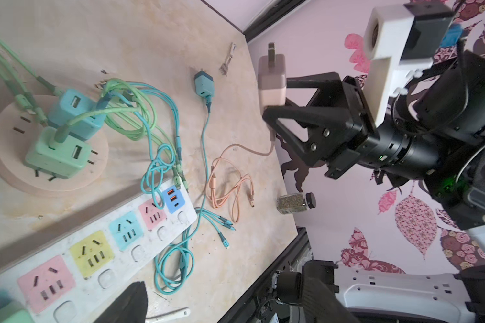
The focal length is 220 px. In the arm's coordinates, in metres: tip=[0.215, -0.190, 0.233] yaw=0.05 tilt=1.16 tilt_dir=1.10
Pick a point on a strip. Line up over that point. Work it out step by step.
Strip: at (10, 280)
Spot straight below the gripper: (67, 290)
Gap right in the picture ≈ -0.045 m
Gap up in the picture ≈ 0.007 m
Picture right, in the arm's axes = (cos(yaw), sin(yaw)) = (cos(0.05), sin(0.05)) = (0.999, 0.050)
Picture up, in the arm's axes = (-sin(yaw), cos(yaw)) = (-0.050, 0.999)
Move = gap right * picture right + gap up * picture up = -0.045 * (0.999, 0.050) + 0.007 * (-0.050, 0.999) = (-0.045, 0.005) m
Goal = tip + move = (0.215, -0.190) + (-0.045, 0.005) = (0.170, -0.185) m
Distance to move = sqrt((-0.045)^2 + 0.005^2) = 0.045 m
Lined up already (within 0.02 m)? 0.045 >= 0.02, so no
